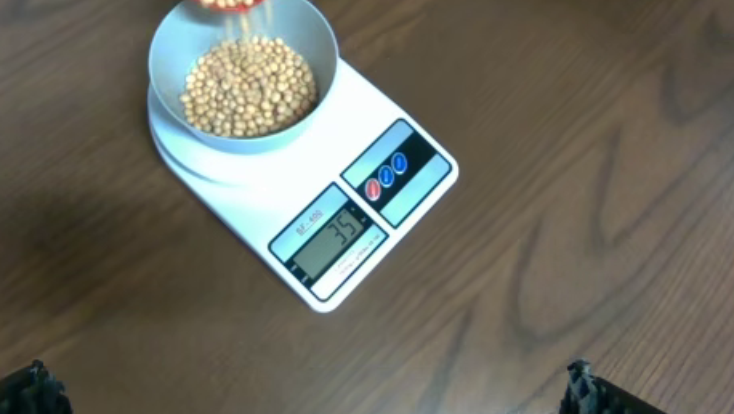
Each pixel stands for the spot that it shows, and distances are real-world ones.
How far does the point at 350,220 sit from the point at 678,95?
30.7 centimetres

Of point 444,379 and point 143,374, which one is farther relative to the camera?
point 444,379

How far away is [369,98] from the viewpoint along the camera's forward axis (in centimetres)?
39.8

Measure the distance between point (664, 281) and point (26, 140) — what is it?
0.49 m

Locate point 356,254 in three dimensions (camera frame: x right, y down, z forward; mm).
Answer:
(-8, 33, 361)

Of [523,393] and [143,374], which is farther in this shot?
[523,393]

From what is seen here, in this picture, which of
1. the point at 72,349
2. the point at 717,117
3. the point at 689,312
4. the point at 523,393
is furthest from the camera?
the point at 717,117

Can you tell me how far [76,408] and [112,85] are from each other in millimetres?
242

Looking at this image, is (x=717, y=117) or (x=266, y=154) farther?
(x=717, y=117)

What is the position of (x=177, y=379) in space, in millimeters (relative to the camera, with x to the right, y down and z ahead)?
(-126, 114, 330)

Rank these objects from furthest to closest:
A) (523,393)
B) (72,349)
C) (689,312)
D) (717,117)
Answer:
(717,117)
(689,312)
(523,393)
(72,349)

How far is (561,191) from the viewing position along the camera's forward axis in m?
0.42

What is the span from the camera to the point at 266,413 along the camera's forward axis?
1.086ft

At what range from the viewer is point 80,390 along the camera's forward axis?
319 millimetres

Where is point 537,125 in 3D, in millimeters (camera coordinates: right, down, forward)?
(135, -65, 435)

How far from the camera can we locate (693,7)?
0.50m

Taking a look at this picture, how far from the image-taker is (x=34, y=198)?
0.36 m

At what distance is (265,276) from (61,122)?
0.659 feet

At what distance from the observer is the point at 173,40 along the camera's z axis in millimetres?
337

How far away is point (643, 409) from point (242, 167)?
12.02 inches

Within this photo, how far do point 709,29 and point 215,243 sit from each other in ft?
1.53

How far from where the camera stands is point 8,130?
37.4 centimetres

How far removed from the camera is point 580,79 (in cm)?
45.6
